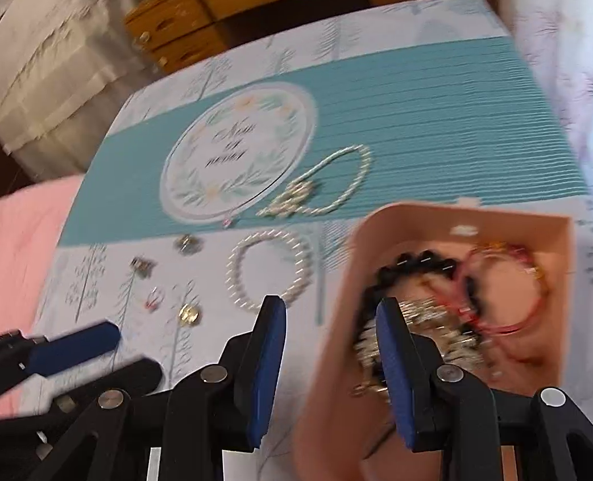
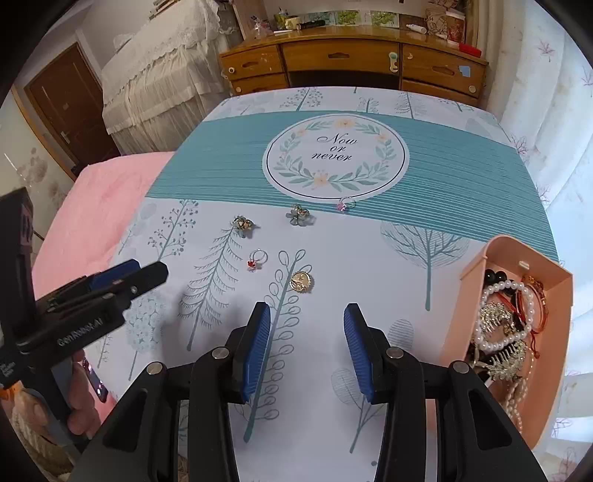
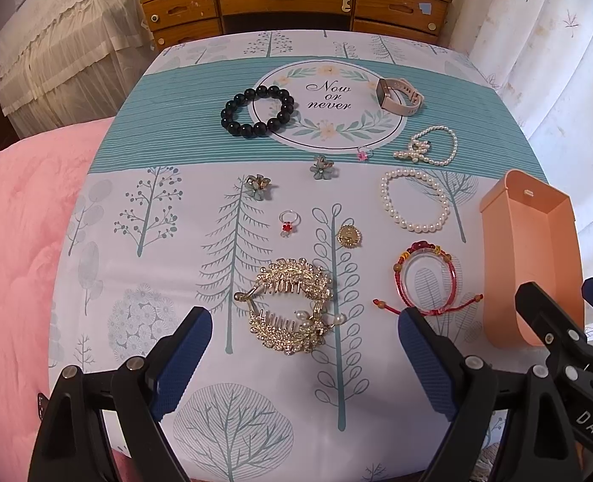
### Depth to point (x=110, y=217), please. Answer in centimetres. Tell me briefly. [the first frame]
Along the camera's viewing axis, point (x=110, y=217) is 41.3 cm out.

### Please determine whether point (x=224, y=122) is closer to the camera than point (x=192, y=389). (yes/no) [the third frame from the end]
no

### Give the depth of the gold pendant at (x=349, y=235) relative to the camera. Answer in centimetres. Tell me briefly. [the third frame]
The gold pendant at (x=349, y=235) is at a depth of 21.0 cm.

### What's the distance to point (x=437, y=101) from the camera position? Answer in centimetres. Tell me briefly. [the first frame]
The z-distance from the camera to point (x=437, y=101) is 28.7 cm.

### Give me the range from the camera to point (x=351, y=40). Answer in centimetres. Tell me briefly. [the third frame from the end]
Measured from the camera, point (x=351, y=40) is 39.0 cm away.

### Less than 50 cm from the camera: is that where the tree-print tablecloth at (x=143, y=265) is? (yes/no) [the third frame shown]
yes

